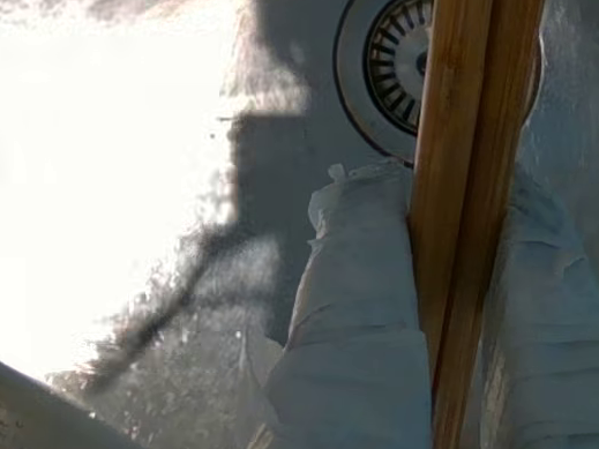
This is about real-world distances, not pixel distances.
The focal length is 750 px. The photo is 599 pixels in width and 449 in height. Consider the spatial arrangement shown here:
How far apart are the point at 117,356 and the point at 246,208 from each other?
10.2cm

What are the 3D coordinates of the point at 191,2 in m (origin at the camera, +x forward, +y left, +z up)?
(0.380, 0.053, 0.111)

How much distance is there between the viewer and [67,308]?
0.389 metres

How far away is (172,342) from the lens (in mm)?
399

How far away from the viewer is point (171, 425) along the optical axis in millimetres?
403

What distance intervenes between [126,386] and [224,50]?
0.595ft

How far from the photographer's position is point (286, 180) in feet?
1.309

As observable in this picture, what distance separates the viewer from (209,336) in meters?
0.401

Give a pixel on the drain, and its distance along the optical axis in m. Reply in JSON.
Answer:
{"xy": [397, 57], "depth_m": 0.402}

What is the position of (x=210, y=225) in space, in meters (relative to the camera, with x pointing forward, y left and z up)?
(0.395, 0.045, -0.001)

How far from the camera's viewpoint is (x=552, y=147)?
413 millimetres

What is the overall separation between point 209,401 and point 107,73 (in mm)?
177

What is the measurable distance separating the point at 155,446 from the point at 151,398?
0.026 metres

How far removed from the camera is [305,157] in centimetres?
39.9

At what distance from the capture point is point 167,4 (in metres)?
0.379
